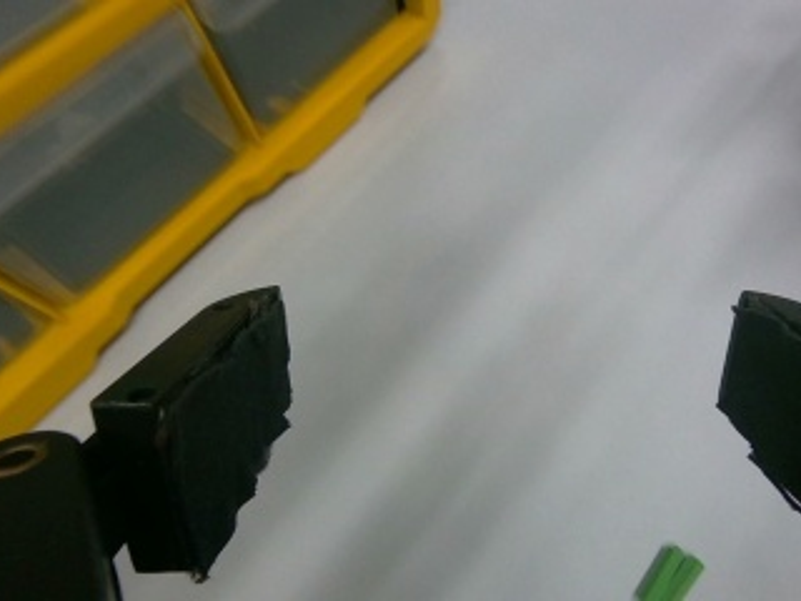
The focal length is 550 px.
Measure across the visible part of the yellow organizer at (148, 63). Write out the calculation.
Physical size ~ 10.9 cm
Edge pixels: (5, 65), (186, 256)
Size in the image = sqrt((186 - 5)**2 + (256 - 65)**2) = 263 px
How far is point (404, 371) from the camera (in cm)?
25.2
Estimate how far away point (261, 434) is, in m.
0.09
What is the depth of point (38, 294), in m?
0.23
